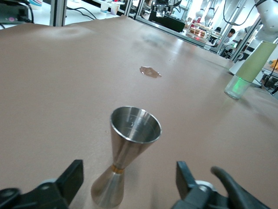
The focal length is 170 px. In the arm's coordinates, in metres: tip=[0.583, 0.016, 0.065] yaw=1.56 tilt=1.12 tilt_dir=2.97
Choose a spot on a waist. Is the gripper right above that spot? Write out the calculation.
Waist: pixel (117, 168)
Going straight down, the gripper lands at: (129, 170)
Gap right in the image ≈ -0.010 m
Gap up in the image ≈ 0.010 m
Image right, in the arm's axes = (cos(yaw), sin(yaw)) = (cos(1.56), sin(1.56)) = (0.011, 1.000)
Image up, in the arm's axes = (-sin(yaw), cos(yaw)) = (-1.000, 0.011)
Move = gap right · image right + gap up · image up = -0.010 · (0.011, 1.000) + 0.010 · (-1.000, 0.011) = (-0.010, -0.010) m
New position = tip + move = (0.583, 0.016) + (-0.010, -0.010) = (0.573, 0.006) m
Distance to move = √((-0.010)² + (-0.010)²) = 0.014 m
Lined up (within 0.02 m)? 0.014 < 0.02, so yes
